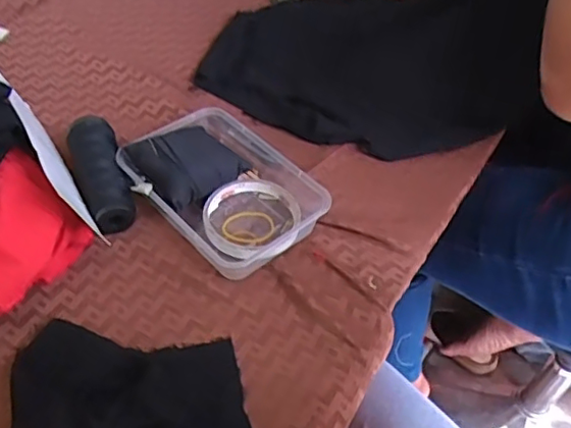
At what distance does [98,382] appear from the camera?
1.362ft

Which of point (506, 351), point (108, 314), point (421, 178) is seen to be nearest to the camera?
point (108, 314)

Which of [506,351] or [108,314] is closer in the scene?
[108,314]

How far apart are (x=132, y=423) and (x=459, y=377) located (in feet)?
2.91

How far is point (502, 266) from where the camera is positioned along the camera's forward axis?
0.69m

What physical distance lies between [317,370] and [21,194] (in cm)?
26.1

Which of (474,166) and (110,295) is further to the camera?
(474,166)

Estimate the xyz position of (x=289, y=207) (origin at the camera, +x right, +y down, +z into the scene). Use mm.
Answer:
(3, -6, 553)

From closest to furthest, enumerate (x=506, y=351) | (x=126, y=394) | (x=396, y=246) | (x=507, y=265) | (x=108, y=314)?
(x=126, y=394) → (x=108, y=314) → (x=396, y=246) → (x=507, y=265) → (x=506, y=351)

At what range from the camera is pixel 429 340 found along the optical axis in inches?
46.80

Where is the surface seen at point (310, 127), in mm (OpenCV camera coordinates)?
(26, -88, 626)

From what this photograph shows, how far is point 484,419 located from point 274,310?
74.0cm

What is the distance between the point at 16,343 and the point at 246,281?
179mm

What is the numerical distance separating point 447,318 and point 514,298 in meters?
0.52

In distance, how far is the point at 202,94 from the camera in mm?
663

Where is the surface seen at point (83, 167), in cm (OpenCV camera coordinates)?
(-17.9, -4.1, 54.0)

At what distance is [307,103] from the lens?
0.65m

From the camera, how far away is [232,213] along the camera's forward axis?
55.3 centimetres

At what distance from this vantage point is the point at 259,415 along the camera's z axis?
42.7 cm

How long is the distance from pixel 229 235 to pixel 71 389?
178 millimetres

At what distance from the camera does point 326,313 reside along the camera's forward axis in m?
0.48

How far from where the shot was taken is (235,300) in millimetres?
493

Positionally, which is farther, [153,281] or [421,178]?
[421,178]
